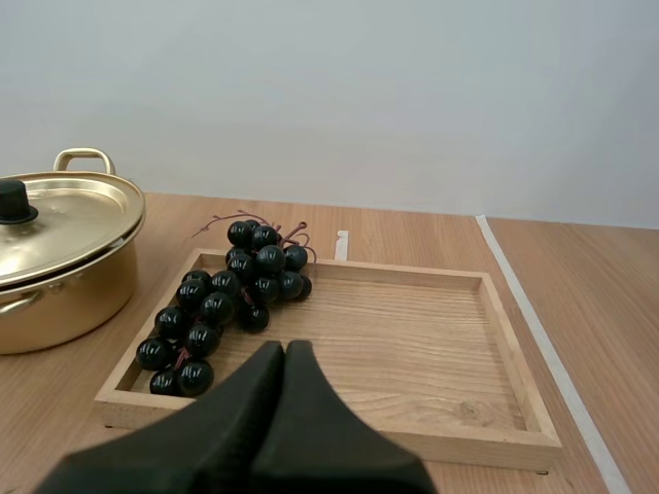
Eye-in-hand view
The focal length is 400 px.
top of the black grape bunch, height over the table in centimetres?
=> 6.1 cm
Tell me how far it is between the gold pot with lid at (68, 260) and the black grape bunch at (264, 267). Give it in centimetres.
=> 12.2 cm
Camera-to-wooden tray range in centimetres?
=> 28.0 cm
